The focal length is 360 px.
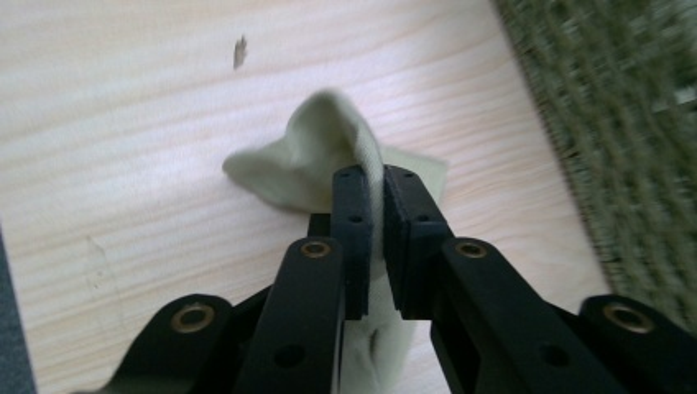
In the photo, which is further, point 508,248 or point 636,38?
point 508,248

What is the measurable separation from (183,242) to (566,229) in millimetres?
177

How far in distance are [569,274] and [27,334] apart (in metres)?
0.232

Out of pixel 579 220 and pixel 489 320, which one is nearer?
pixel 489 320

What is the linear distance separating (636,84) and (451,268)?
12.0 centimetres

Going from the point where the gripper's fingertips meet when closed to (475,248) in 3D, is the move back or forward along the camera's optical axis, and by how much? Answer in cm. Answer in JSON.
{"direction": "back", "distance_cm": 3.5}

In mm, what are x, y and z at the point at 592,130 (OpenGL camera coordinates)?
(106, 29, -153)

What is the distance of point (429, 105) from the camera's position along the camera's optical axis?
0.174m

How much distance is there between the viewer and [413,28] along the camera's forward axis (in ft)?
0.589

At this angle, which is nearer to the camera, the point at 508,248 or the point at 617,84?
the point at 617,84

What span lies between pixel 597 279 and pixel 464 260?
0.140 m

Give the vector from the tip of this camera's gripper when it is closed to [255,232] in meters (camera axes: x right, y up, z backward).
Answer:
(-0.050, -0.013, -0.042)

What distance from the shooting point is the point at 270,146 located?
0.510ft

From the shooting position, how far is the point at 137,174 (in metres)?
0.151

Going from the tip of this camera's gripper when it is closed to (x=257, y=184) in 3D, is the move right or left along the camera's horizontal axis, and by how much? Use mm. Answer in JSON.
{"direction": "left", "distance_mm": 49}

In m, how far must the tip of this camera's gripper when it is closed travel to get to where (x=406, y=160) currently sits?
0.059

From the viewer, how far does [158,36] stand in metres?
0.162

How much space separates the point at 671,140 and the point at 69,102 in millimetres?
237

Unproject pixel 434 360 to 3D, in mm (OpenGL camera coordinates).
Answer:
(37, -71, -154)

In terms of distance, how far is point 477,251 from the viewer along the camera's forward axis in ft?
0.250

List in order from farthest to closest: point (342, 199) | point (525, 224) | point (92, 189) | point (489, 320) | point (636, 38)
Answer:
point (525, 224)
point (92, 189)
point (636, 38)
point (342, 199)
point (489, 320)

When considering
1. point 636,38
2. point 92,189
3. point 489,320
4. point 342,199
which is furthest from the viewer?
point 92,189

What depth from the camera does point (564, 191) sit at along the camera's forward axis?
0.175 metres

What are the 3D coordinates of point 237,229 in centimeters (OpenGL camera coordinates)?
(-4.8, -1.4, -15.3)

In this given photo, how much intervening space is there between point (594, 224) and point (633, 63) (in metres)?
0.072

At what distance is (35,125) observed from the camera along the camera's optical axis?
14.9 cm

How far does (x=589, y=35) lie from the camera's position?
0.142m
